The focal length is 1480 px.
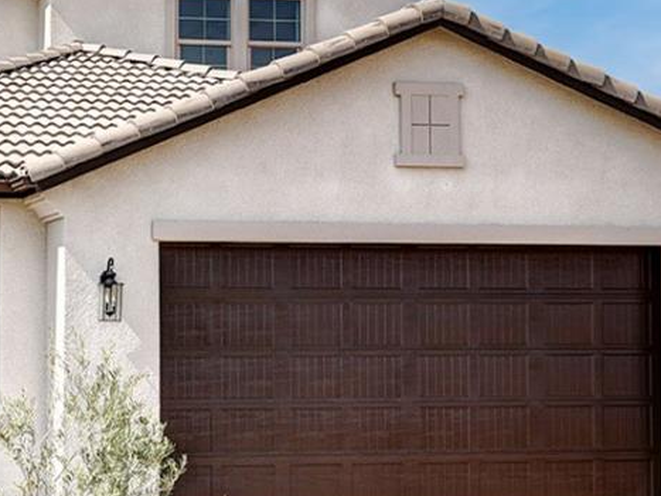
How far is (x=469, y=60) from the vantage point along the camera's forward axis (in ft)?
47.1

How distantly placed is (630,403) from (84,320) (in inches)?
213

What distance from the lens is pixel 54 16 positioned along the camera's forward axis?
18.7 m

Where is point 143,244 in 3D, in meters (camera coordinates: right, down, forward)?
(-1.66, -0.03, 13.25)

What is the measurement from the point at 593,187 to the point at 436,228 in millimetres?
1646

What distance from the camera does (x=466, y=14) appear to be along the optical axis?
1406cm

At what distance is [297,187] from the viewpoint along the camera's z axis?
13.8m

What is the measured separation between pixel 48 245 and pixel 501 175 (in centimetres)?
430

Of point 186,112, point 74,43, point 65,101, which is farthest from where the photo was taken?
point 74,43

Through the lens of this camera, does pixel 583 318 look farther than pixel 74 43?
No

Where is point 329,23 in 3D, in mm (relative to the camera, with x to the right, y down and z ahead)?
(-25, -2981, 19953)

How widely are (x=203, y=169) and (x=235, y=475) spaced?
2.79 meters

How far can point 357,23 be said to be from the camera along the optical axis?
2002cm

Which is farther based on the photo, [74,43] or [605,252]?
[74,43]

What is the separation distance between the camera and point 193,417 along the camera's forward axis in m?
13.5

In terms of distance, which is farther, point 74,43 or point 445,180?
point 74,43

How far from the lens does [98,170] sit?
13.1 m

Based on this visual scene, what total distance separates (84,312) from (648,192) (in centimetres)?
560

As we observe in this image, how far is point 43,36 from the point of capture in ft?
61.9

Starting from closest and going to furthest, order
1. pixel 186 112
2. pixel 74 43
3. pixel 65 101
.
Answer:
pixel 186 112 < pixel 65 101 < pixel 74 43

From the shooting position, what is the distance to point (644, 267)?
596 inches

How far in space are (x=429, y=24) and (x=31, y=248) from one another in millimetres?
4236

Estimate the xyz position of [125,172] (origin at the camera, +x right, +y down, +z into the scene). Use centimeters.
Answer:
(-182, -67, 1321)
